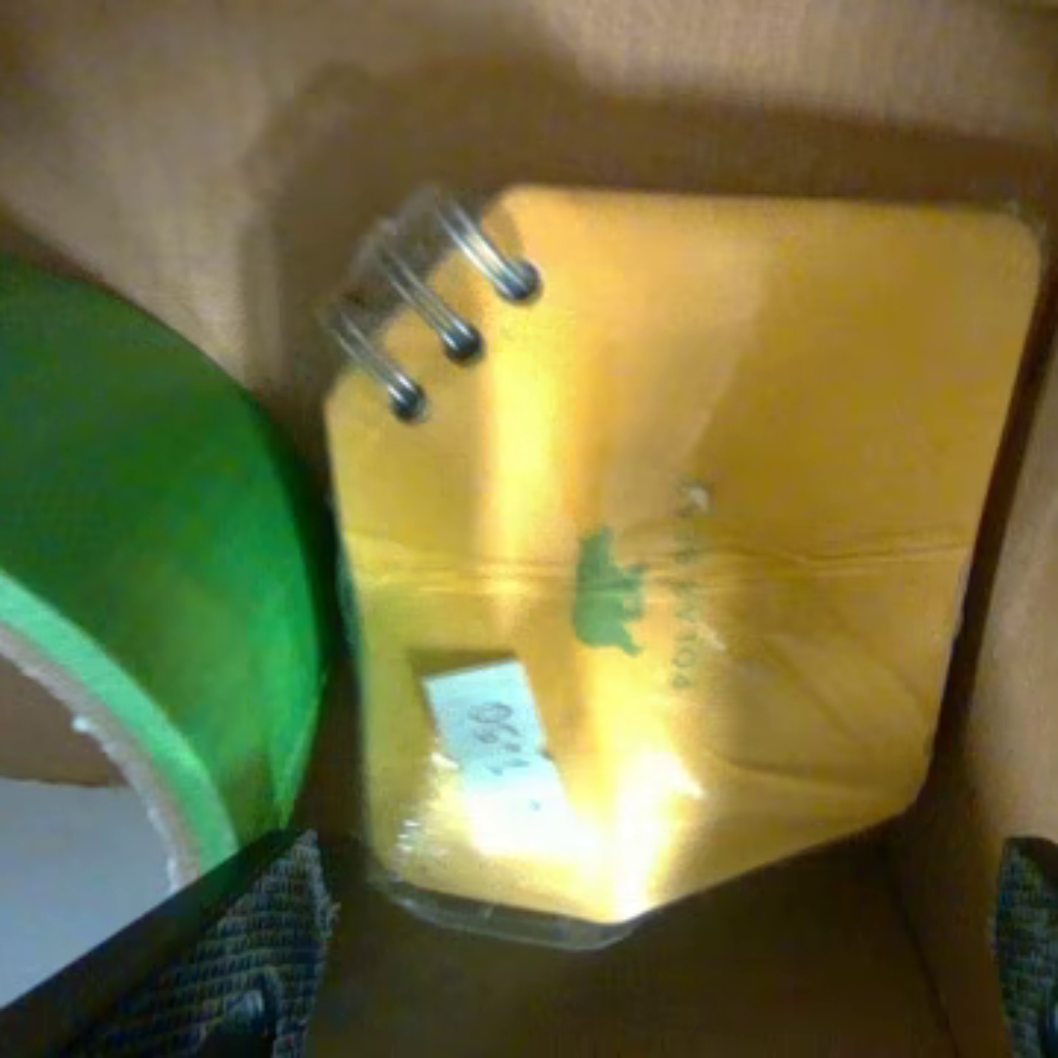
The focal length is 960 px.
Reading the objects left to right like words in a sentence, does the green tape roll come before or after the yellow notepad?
before

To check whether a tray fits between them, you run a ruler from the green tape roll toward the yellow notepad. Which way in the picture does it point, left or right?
right

